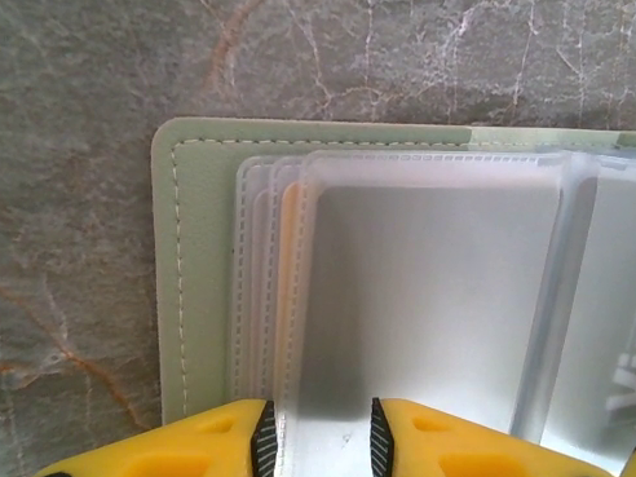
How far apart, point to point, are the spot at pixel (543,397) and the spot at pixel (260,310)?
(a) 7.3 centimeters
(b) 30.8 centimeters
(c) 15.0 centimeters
a

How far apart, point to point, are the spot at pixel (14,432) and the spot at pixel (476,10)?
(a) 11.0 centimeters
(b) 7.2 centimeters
a

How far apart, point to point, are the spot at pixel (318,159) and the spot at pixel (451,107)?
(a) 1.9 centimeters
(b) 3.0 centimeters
b

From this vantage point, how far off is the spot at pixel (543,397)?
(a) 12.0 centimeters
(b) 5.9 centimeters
a

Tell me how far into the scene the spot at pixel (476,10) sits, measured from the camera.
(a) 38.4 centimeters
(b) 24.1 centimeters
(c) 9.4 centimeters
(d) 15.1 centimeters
c

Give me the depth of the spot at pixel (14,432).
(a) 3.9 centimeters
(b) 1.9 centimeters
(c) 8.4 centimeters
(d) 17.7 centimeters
c

